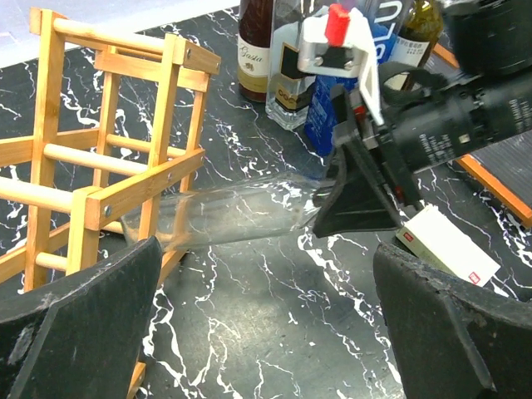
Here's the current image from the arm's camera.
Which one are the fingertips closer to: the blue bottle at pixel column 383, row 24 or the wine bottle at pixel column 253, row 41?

the blue bottle

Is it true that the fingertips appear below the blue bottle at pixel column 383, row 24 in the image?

yes

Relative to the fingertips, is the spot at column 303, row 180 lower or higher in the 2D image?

higher

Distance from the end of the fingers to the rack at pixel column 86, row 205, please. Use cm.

about 11.8 centimeters

